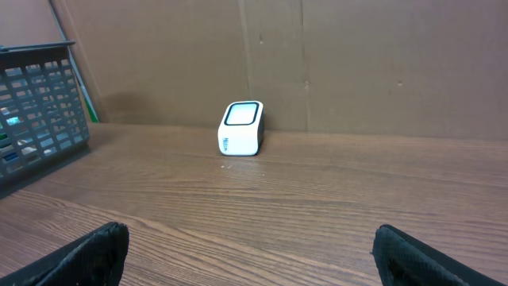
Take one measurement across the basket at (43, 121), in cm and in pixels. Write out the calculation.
True size ~ 26.9 cm
Opposite edges: (44, 44), (44, 166)
Size in the image = 166 - 44 = 122 px
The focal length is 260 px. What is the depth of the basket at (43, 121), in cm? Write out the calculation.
Depth = focal length * true size / size in the image = 260 * 26.9 / 122 = 57.3 cm
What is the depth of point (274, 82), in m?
0.623
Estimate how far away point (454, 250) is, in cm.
28.9
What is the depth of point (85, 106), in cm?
97.4
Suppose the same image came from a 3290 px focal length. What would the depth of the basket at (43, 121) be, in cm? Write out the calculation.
Depth = focal length * true size / size in the image = 3290 * 26.9 / 122 = 725.4 cm
